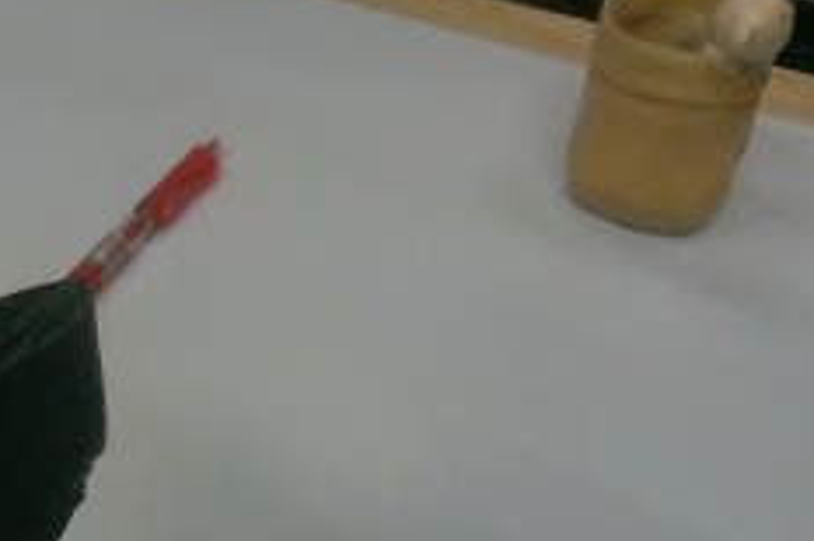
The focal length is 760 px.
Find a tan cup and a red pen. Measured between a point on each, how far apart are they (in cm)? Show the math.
Tan cup: pixel (665, 116), depth: about 28.4 cm
Red pen: pixel (190, 176), depth: about 32.7 cm
Gap across the image: about 19.0 cm
Depth gap = 32.7 - 28.4 = 4.3 cm
Total distance = sqrt(gap across the image^2 + depth gap^2) = sqrt(19.0^2 + 4.3^2) = 19.5 cm
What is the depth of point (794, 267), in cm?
30.9
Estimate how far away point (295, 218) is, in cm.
32.2
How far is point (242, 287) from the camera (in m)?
0.29
